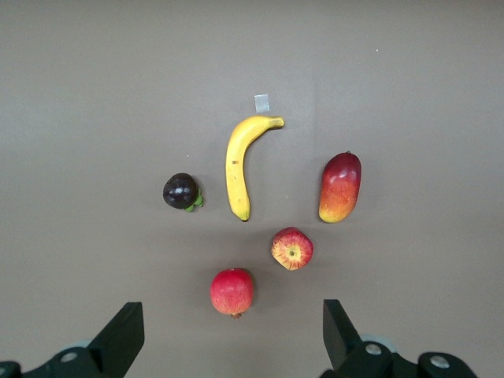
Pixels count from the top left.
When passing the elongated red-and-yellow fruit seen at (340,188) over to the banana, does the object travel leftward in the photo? yes
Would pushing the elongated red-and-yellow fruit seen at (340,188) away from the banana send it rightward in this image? yes
